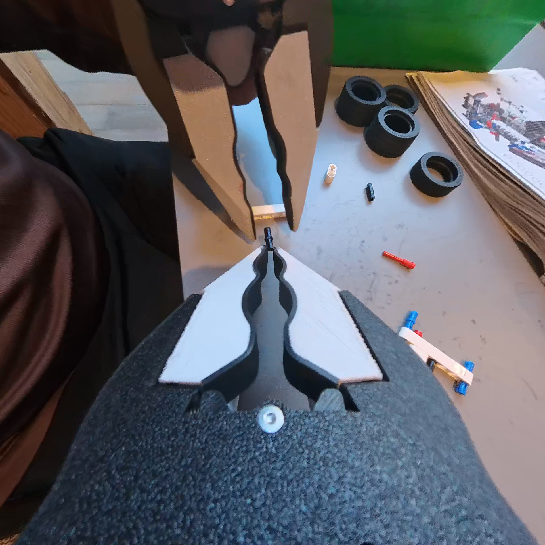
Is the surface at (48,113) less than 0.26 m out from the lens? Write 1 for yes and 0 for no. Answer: 0
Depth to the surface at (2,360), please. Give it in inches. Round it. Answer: Somewhere near 6 in.
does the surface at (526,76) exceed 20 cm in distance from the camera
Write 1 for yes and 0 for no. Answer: 1
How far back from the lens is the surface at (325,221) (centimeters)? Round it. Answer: Depth: 19 cm.
